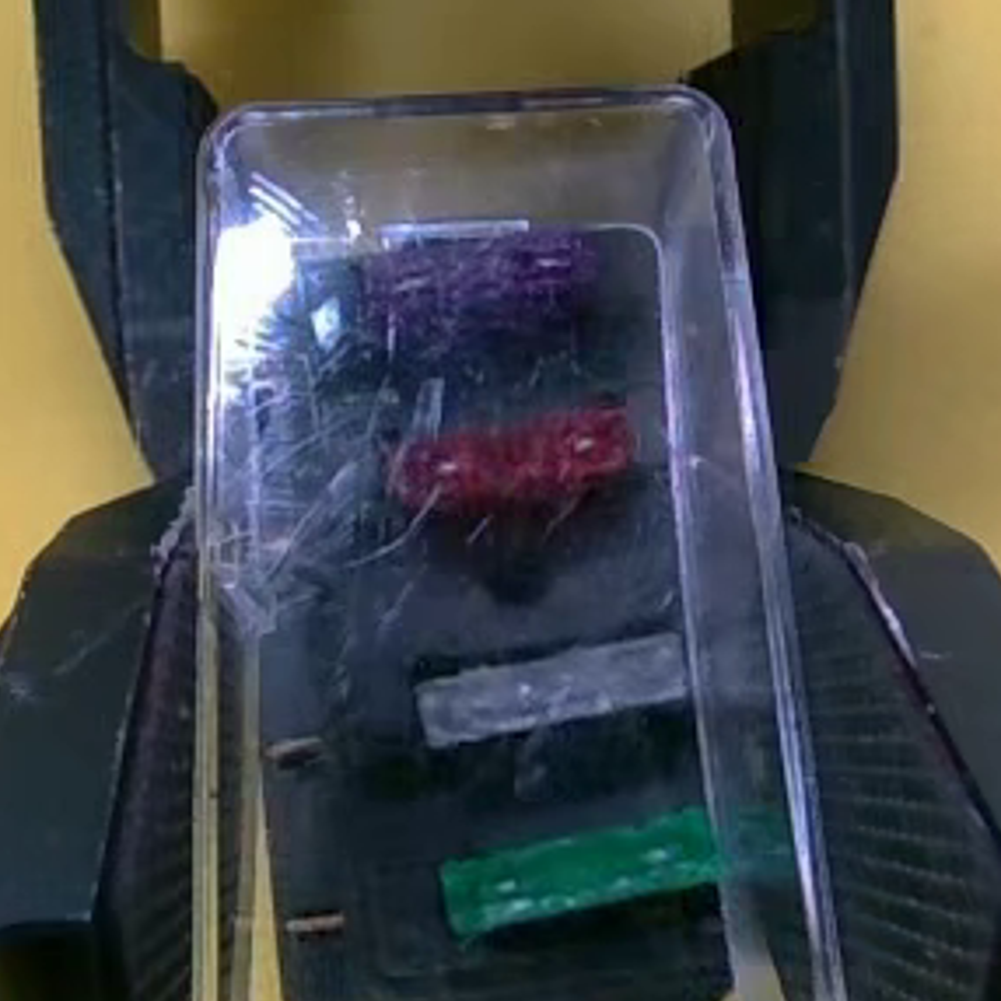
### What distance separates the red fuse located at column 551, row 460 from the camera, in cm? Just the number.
10

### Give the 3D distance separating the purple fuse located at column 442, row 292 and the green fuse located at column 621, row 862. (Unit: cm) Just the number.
4

